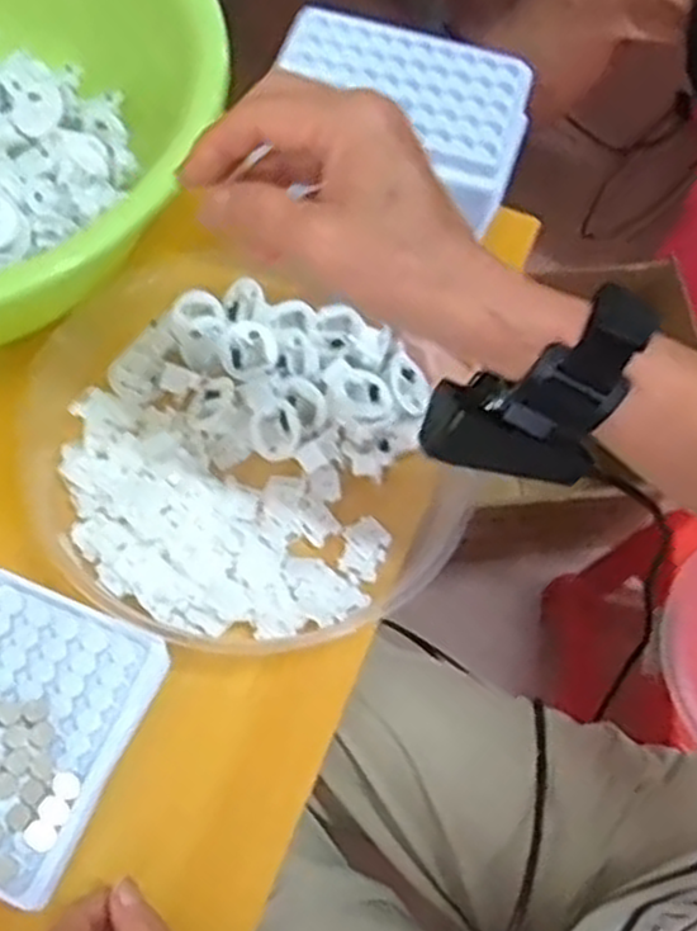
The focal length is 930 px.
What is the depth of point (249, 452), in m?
0.485
